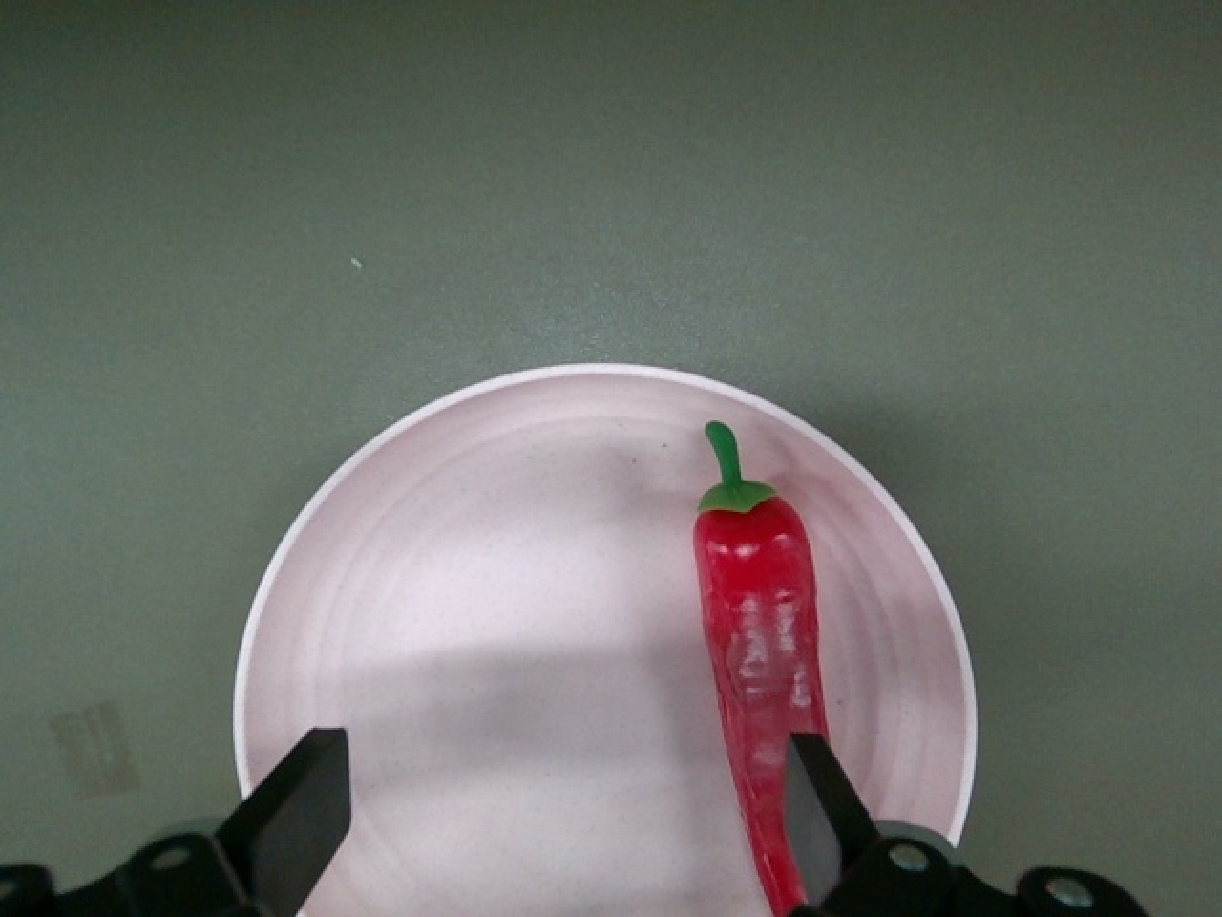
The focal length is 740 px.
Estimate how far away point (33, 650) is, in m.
0.23
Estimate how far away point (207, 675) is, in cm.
22.7
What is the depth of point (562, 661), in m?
0.22
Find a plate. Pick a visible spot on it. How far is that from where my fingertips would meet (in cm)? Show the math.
Where the fingertips would meet: pixel (570, 746), depth ≈ 16.4 cm
Plate: pixel (478, 602), depth ≈ 21.7 cm
Forward = object depth - fingertip depth = 21.7 - 16.4 = 5.3 cm
Right of the fingertips ≈ -3.0 cm
Down from the fingertips ≈ -2.2 cm
Distance = √(forward² + right² + down²) = √(5.3² + (-3.0)² + (-2.2)²) = 6.5 cm
